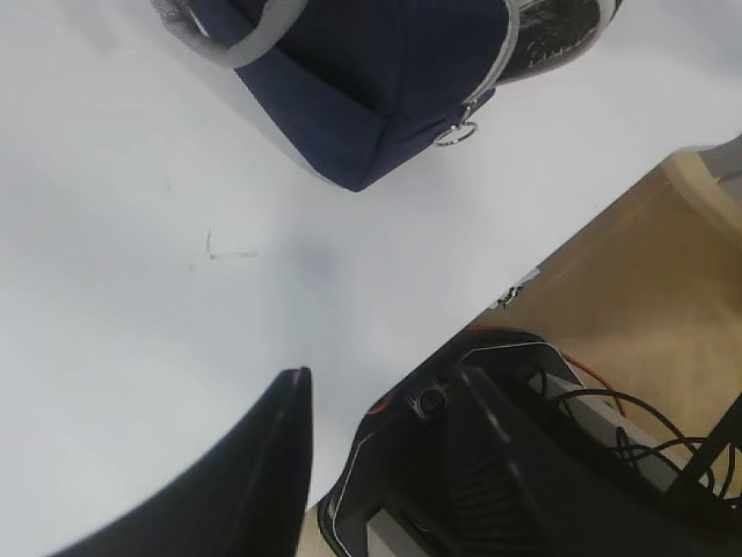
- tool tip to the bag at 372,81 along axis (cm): 17
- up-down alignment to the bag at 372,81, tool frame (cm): 5 up
